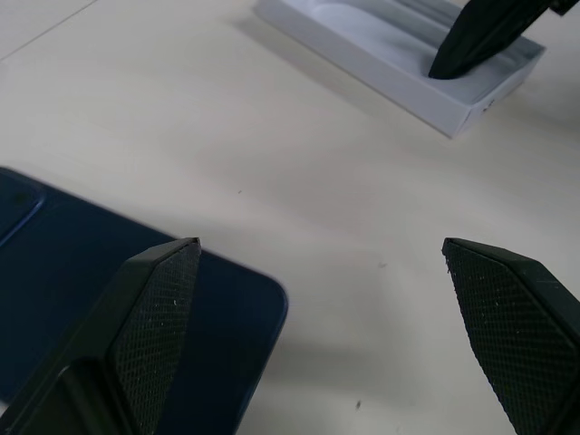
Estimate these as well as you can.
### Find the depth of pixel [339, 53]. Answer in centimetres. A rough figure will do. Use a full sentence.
The camera is separated from pixel [339, 53] by 22 cm.

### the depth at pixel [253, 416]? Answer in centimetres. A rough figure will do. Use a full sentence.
Pixel [253, 416] sits 11 cm from the camera.

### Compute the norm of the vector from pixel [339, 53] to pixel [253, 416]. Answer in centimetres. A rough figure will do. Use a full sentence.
Pixel [339, 53] and pixel [253, 416] sit about 20 cm from each other.

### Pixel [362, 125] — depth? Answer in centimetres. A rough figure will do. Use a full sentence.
Pixel [362, 125] is at a depth of 19 cm.

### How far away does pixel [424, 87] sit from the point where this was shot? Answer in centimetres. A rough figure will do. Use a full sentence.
Pixel [424, 87] is at a depth of 19 cm.

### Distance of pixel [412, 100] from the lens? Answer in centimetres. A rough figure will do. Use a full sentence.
The distance between the camera and pixel [412, 100] comes out to 20 cm.

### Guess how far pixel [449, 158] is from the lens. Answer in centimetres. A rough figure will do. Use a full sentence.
The distance from the camera to pixel [449, 158] is 18 cm.

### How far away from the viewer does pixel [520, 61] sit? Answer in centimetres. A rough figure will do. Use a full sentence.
Pixel [520, 61] lies at roughly 22 cm from the camera.

